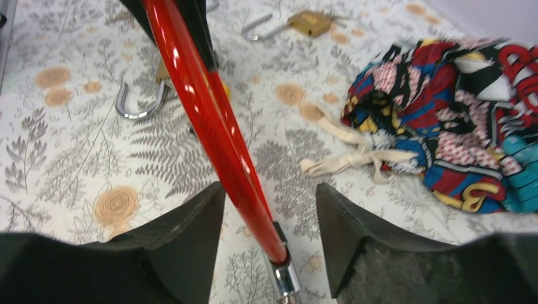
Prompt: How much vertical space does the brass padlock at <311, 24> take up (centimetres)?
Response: About 1.5 cm.

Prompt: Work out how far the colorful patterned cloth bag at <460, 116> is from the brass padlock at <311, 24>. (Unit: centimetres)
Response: About 26.0 cm.

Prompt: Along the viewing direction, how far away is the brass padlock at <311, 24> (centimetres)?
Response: About 43.4 cm.

